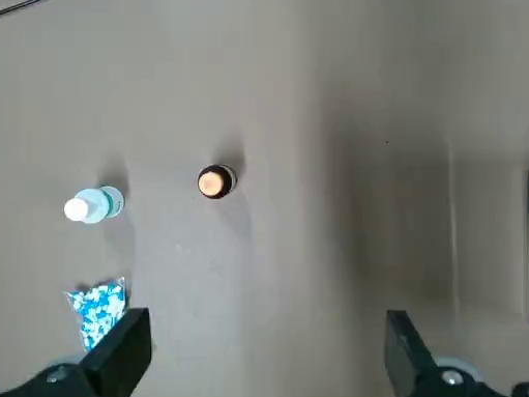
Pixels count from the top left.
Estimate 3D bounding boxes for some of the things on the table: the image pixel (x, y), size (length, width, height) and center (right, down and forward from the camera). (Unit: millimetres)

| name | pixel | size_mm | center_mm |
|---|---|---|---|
| white bottle | [92, 205] | [41, 37, 101] | [-224, 7, 564] |

